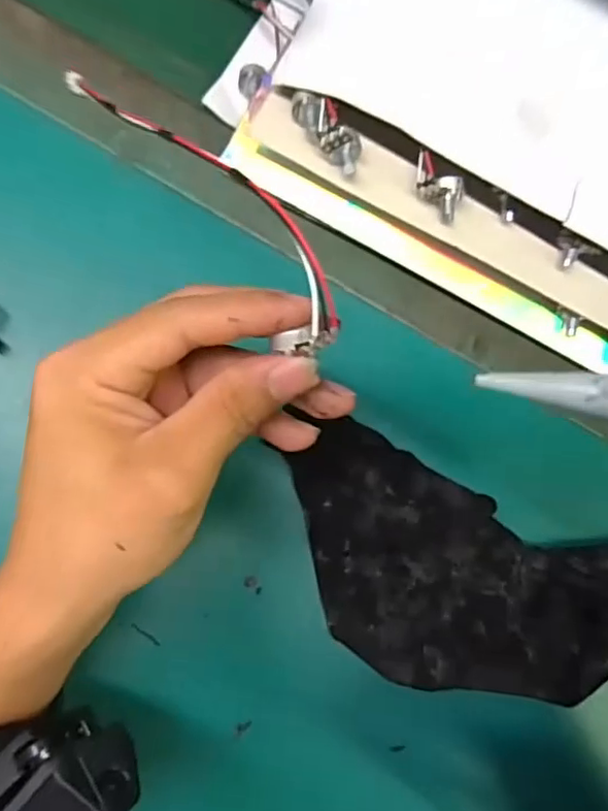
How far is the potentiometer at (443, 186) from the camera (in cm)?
30.1
